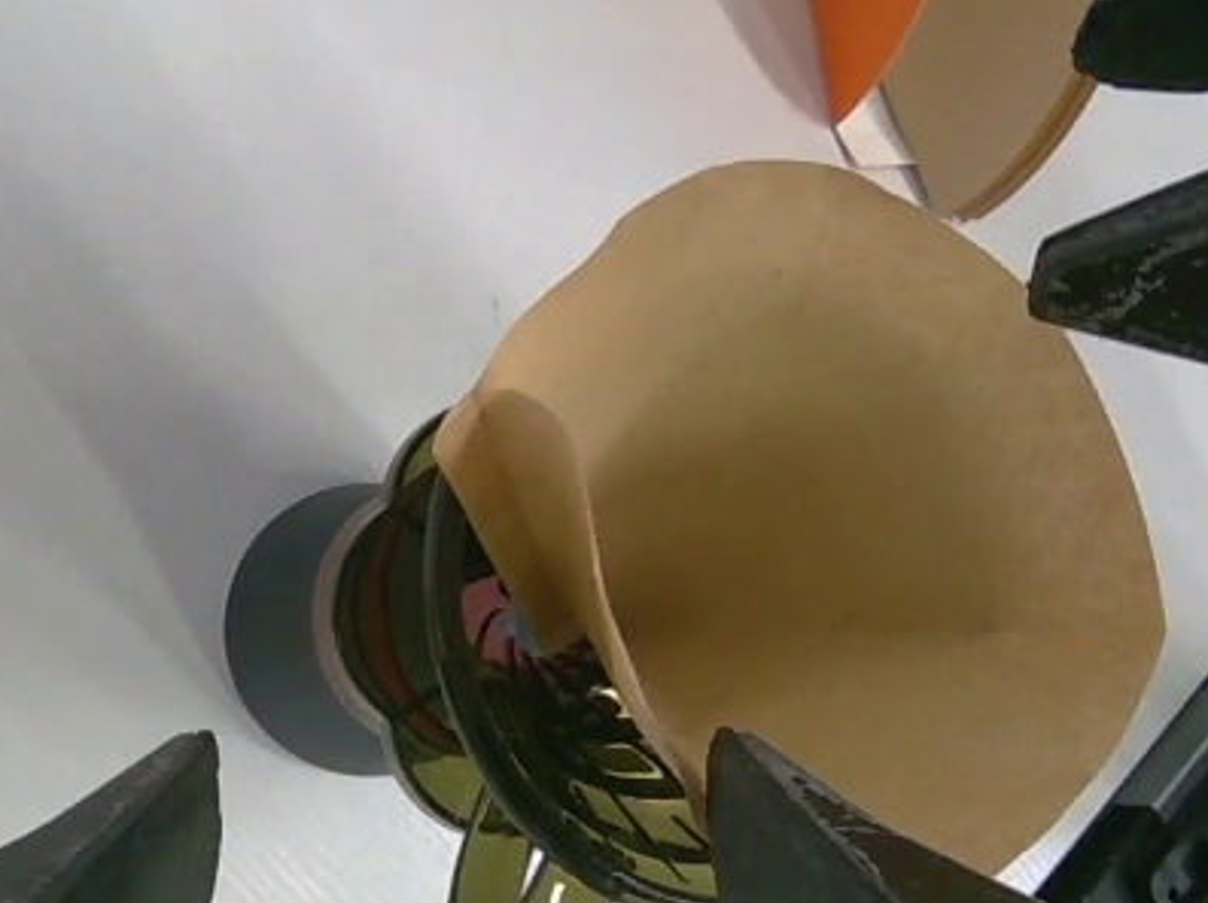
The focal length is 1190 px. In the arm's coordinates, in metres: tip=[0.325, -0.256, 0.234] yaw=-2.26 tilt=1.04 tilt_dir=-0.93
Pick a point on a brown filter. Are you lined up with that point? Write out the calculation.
Brown filter: at (786, 457)
Going straight down, the gripper lands at: (199, 756)
Gap right in the image ≈ 0.067 m
Gap up in the image ≈ 0.049 m
Image right, in the arm's axes = (cos(yaw), sin(yaw)) = (cos(-2.26), sin(-2.26)) = (-0.636, -0.772)
Image up, in the arm's axes = (-sin(yaw), cos(yaw)) = (0.772, -0.636)
Move = gap right × image right + gap up × image up = 0.067 × (-0.636, -0.772) + 0.049 × (0.772, -0.636) = (-0.005, -0.083) m
Target = tip + move = (0.325, -0.256) + (-0.005, -0.083) = (0.320, -0.339) m
Distance to move = √((-0.005)² + (-0.083)²) = 0.083 m
Lined up (within 0.02 m)? 0.083 ≥ 0.02, so no
